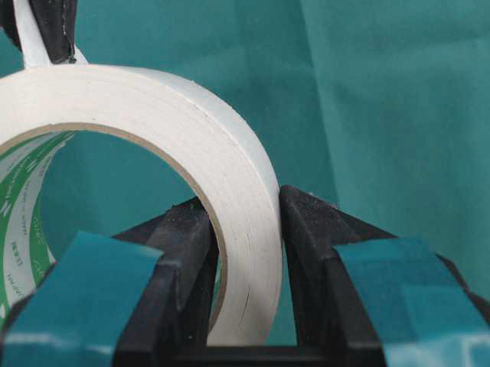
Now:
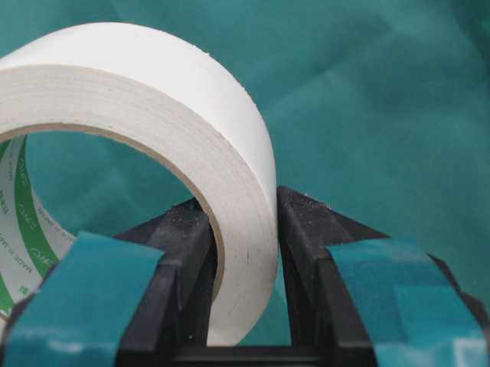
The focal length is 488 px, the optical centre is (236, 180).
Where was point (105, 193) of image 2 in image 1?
[260, 114]
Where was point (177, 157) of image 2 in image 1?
moved
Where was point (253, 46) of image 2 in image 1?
[477, 27]
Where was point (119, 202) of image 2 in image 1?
[271, 129]
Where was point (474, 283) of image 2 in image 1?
out of view
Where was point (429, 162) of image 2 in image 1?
out of view
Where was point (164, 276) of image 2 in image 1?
on the gripper
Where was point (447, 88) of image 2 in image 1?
out of view
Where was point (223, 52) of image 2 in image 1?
[443, 20]
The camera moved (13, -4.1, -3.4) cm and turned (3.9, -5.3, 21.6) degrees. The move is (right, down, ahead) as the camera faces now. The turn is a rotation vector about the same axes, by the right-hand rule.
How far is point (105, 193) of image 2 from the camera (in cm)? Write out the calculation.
In image 1: (260, 114)
Lens distortion: small
Without the rotation = (260, 114) rotated by (-3.9, 5.3, -21.6) degrees = (284, 134)
Shift in x = 284 - 105 = 179 px
Pixels from centre = 284 - 236 = 48 px
Depth = (focal length * move right - pixels from centre * move ahead) / shift = (488 * 13 - 48 * (-3.4)) / 179 = (6344 - (-163.2)) / 179 = 6507.2 / 179 = 36.4 cm
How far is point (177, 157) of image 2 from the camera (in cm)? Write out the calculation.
In image 1: it moved, so can't triangulate
Depth ≈ 11.5 cm
